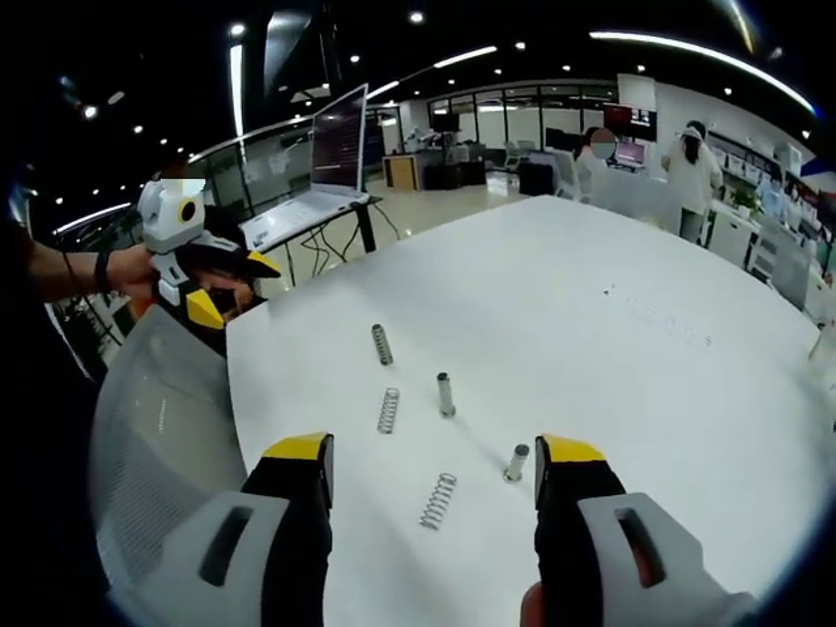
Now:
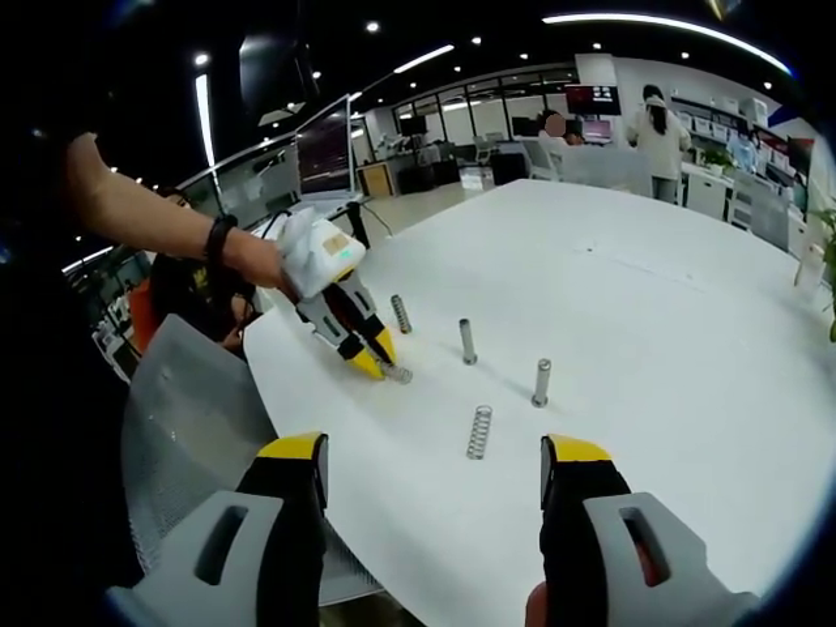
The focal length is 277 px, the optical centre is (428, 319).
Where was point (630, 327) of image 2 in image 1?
[633, 398]
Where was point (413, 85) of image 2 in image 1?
[451, 82]
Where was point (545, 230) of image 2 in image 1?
[562, 260]
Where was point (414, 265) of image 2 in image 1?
[413, 281]
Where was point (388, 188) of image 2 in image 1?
[412, 182]
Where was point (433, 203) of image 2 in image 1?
[452, 204]
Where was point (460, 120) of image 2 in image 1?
[494, 123]
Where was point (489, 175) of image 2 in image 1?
[515, 183]
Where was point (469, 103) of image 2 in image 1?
[505, 108]
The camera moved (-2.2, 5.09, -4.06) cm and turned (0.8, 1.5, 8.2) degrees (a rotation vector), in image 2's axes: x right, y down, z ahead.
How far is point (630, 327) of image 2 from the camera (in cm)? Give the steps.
In image 1: (633, 398)
Lens distortion: too large to triangulate
Estimated depth ~ 29.6 cm
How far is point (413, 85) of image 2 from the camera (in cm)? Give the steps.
In image 1: (451, 82)
Lens distortion: too large to triangulate
Estimated depth ~ 444.8 cm
